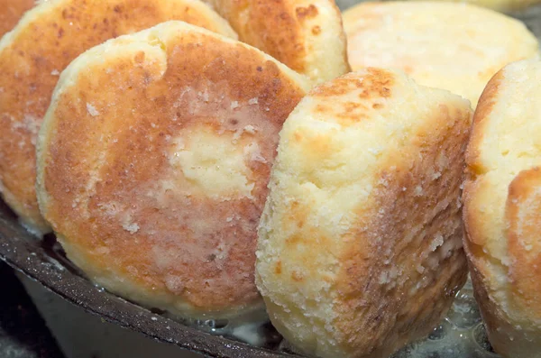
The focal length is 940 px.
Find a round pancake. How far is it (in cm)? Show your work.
Position in the image: (165, 165)
Opposite edges: (151, 306), (178, 22)
Apparent size = √((178 − 151)² + (306 − 22)²) = 285 px
Physical size ≈ 6.7 cm
Distance = focal length × physical size ÷ apparent size = 940 × 6.7 ÷ 285 = 22.1 cm
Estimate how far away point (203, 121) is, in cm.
22.1
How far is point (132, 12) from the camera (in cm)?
23.8
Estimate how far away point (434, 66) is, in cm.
28.0
